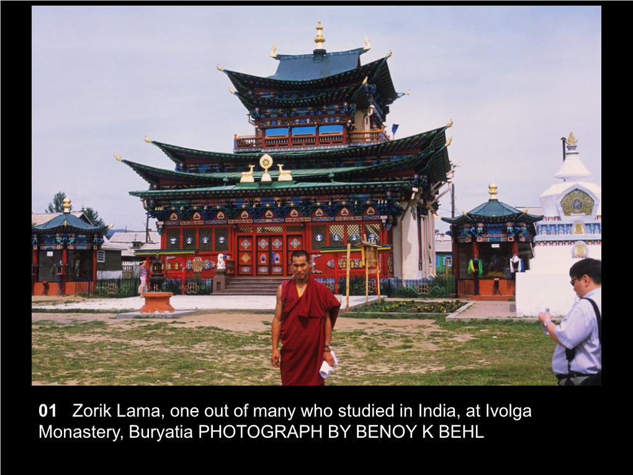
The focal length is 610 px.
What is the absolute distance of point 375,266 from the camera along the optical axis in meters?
22.9

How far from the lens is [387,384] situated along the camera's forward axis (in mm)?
7859

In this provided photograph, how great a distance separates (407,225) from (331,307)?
2428 cm

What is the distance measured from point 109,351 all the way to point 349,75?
26.2 m

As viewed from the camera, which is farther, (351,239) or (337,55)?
(337,55)

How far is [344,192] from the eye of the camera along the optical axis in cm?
2905

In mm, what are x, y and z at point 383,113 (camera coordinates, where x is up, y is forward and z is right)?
(8258, 40656, 4439)

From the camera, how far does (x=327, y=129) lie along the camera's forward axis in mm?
34500

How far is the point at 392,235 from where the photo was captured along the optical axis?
96.7 ft

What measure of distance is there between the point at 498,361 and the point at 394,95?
32323 millimetres

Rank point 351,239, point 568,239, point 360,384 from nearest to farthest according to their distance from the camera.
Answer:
point 360,384 → point 568,239 → point 351,239

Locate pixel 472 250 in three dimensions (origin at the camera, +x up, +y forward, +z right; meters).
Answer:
(-0.56, 26.25, 6.70)

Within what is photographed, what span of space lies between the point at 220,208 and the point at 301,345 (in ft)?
82.6

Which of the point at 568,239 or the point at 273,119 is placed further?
the point at 273,119

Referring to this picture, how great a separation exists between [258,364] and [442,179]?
28.9 metres

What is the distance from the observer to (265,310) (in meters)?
18.6

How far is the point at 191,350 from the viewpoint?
36.2 feet

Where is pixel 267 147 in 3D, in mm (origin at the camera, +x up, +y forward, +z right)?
(5085, 34531, -2753)

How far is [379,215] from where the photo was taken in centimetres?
2869

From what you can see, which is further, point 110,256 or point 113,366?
point 110,256

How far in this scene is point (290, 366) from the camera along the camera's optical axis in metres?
5.88

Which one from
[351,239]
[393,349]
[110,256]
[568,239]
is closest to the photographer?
[393,349]

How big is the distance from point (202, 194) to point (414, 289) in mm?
11532
